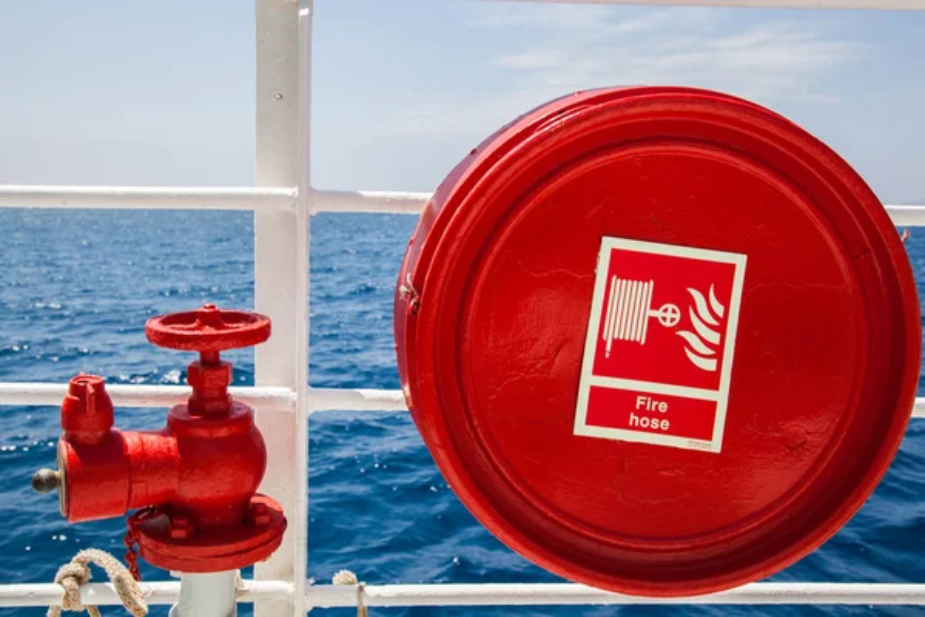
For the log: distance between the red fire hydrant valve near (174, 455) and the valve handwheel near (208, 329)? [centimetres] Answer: 14.4cm
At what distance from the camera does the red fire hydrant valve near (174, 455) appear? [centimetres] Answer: 146.1cm
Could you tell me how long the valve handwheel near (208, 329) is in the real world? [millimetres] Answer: 136mm
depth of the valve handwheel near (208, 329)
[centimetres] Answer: 146.1cm
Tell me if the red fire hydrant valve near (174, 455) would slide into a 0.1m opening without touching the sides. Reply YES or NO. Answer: NO
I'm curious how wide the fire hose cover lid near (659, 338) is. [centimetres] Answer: 54.4cm
